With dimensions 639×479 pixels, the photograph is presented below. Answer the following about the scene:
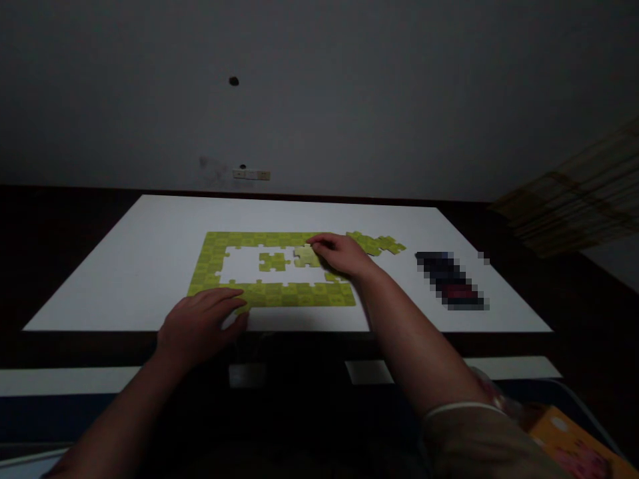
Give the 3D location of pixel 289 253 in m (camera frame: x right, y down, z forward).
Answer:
(-0.071, 0.042, 0.461)

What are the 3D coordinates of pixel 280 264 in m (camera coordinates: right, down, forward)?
(-0.085, 0.070, 0.434)

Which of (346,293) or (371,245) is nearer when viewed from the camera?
(346,293)

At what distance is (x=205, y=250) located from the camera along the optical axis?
41.3 centimetres

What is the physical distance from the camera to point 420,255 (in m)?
0.529

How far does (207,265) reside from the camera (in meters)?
0.392

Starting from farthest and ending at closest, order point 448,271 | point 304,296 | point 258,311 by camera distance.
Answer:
point 448,271
point 304,296
point 258,311

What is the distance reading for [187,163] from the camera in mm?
1142

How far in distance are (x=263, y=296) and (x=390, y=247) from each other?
338 mm

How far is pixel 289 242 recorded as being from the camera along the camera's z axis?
48.3 centimetres

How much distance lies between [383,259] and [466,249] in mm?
200

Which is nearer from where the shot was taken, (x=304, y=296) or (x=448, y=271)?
(x=304, y=296)

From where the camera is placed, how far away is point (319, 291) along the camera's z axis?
0.407m

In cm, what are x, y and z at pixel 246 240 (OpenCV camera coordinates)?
(-17.3, 0.3, 46.0)

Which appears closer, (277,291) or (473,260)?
(277,291)

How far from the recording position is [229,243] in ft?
1.457

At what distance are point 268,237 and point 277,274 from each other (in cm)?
12.8

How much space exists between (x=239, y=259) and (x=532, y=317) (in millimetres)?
587

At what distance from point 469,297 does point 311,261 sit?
1.058ft

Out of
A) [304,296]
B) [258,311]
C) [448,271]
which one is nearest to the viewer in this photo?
[258,311]

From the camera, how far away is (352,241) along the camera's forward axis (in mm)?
422

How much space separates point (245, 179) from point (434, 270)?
1.263m

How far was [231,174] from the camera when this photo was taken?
126.3 centimetres
